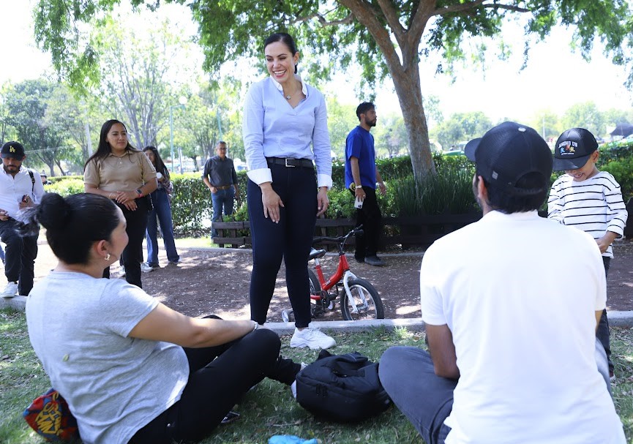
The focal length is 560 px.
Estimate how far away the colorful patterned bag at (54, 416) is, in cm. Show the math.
Edge pixels: (36, 397), (74, 443)
Actual size ≈ 26.7 cm
Size in pixels = √((74 − 36)² + (443 − 397)²) = 60 px
Distance from the camera = focal length × actual size / size in pixels = 560 × 26.7 / 60 = 249.2 cm
